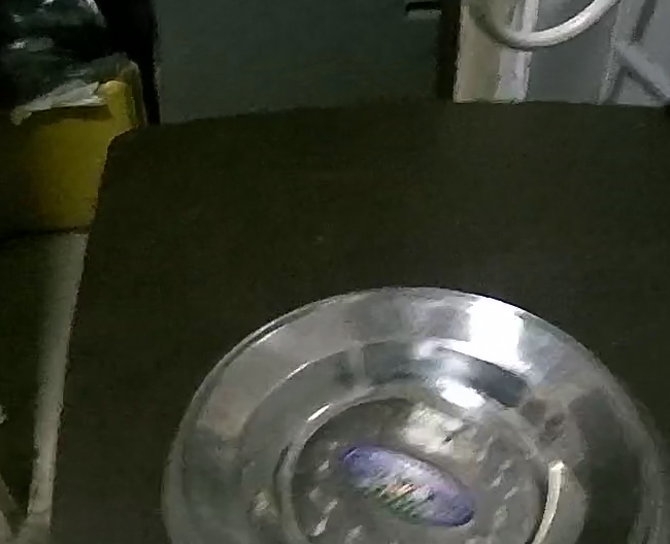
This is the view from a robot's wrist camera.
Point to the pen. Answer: no pen in view
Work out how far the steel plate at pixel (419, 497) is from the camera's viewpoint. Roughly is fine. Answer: about 258 millimeters
